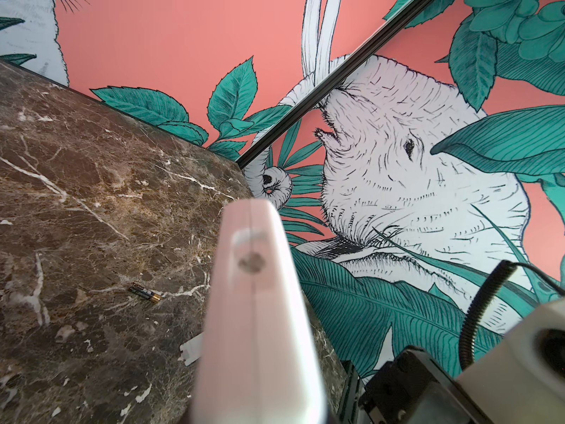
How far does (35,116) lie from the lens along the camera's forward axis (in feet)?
0.957

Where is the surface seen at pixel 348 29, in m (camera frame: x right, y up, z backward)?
(0.184, 0.490, -0.694)

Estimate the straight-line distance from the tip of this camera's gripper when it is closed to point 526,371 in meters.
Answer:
0.135

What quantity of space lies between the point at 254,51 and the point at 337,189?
45.5 centimetres

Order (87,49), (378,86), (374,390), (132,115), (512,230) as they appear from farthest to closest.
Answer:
(378,86) → (512,230) → (132,115) → (87,49) → (374,390)

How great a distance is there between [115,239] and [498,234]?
83.5cm

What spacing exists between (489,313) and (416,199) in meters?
0.304

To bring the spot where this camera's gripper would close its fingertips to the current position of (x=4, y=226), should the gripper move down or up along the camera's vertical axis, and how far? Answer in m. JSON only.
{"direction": "up", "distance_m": 0.034}

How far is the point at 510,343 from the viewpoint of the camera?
13.1cm

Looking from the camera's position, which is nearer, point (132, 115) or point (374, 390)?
point (374, 390)

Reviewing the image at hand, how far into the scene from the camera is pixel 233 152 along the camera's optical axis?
2.863 ft

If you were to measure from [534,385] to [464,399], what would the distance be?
33 millimetres

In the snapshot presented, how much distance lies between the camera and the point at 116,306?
26.6cm

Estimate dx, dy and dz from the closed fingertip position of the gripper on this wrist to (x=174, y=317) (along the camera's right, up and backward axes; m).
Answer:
(-0.142, -0.092, -0.231)

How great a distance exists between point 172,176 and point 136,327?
303mm

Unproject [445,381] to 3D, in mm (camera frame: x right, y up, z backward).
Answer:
(95, -93, -156)

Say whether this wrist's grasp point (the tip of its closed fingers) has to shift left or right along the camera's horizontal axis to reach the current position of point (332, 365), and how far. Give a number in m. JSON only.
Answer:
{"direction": "right", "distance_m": 0.137}

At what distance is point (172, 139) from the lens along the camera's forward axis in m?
0.565

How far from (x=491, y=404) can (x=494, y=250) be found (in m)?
0.650

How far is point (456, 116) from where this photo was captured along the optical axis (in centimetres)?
69.6

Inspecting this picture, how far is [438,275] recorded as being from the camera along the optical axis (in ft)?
2.286

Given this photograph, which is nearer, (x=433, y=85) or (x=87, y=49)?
(x=87, y=49)

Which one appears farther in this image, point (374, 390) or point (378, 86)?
point (378, 86)

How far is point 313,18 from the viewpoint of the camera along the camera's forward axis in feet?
1.967

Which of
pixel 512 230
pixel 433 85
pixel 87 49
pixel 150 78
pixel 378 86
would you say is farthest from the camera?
pixel 378 86

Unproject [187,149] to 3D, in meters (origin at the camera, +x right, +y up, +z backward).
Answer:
(-0.256, 0.156, -0.603)

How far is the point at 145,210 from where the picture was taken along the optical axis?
37.8 centimetres
